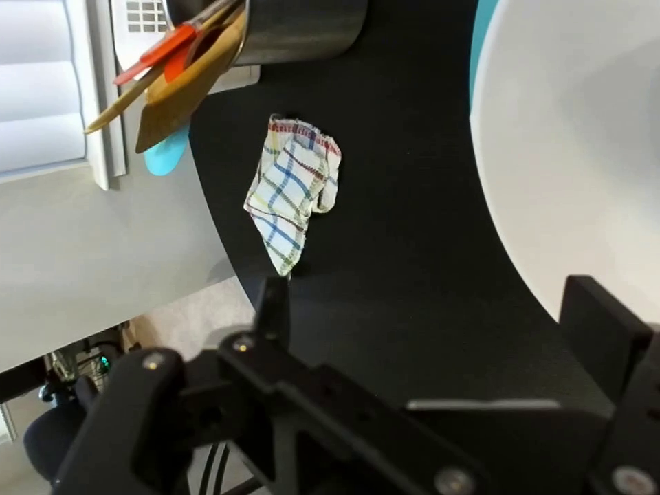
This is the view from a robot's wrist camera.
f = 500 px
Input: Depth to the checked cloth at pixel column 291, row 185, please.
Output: Approx. 66.6cm.
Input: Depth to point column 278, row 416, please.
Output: Approx. 9.6cm.
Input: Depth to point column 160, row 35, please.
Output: Approx. 72.1cm.
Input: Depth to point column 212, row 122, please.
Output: Approx. 78.9cm.
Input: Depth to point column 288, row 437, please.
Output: Approx. 9.7cm.
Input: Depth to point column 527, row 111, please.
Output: Approx. 30.2cm.
